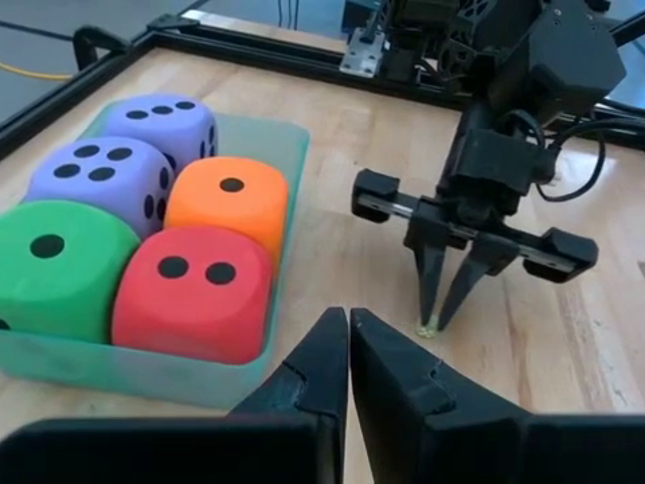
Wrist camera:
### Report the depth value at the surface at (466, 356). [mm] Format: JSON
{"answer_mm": 322}

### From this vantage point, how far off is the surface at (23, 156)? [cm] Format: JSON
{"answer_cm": 41.3}

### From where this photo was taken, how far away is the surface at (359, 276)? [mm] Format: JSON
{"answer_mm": 366}

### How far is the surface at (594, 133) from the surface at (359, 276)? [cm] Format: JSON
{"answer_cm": 44.9}

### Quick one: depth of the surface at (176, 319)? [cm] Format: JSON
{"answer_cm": 21.5}

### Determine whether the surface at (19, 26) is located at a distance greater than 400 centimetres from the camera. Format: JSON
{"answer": false}

